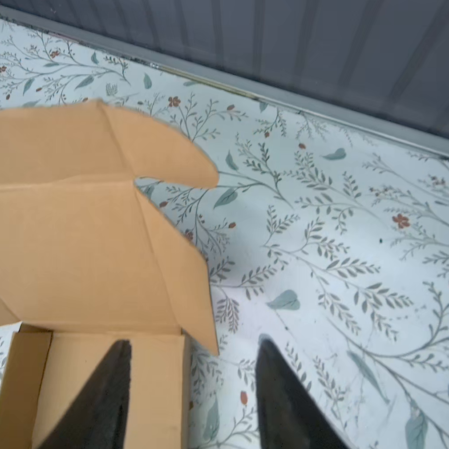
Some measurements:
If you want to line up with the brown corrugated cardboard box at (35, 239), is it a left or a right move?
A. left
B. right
A.
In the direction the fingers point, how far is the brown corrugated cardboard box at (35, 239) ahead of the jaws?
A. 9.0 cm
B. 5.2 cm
A.
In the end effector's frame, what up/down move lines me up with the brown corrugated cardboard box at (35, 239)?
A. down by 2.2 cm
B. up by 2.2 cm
A.
